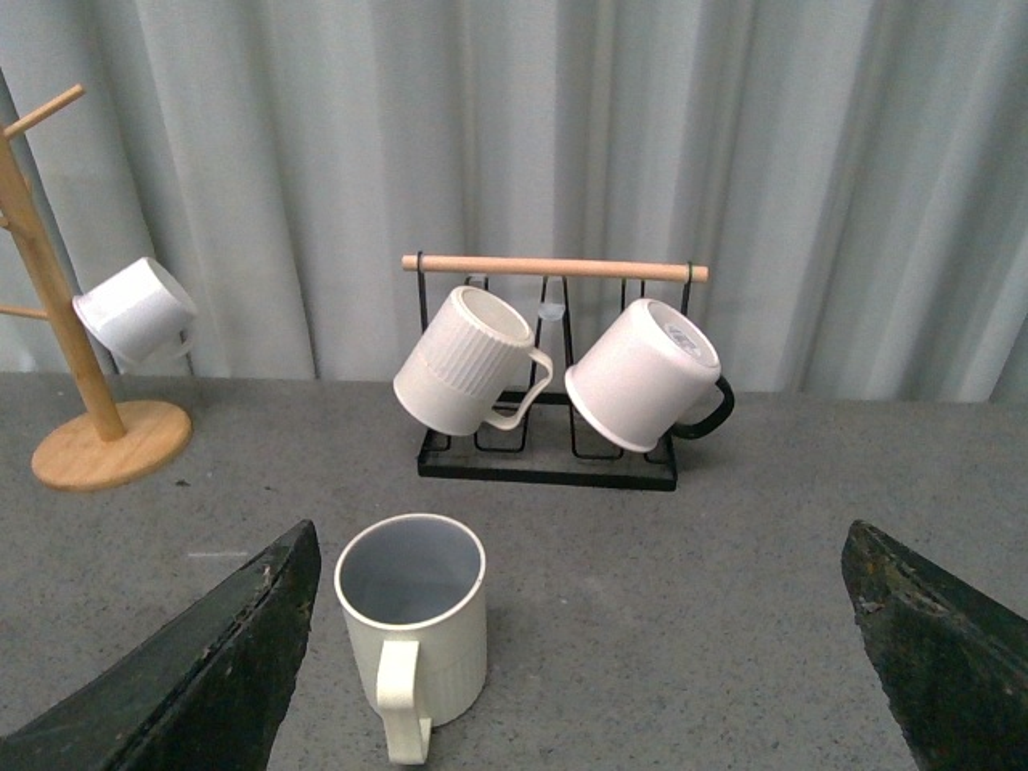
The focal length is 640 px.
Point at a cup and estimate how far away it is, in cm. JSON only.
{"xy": [412, 571], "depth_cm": 39.7}
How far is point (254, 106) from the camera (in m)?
0.560
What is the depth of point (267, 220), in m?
0.612
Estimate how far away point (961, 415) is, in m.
0.658
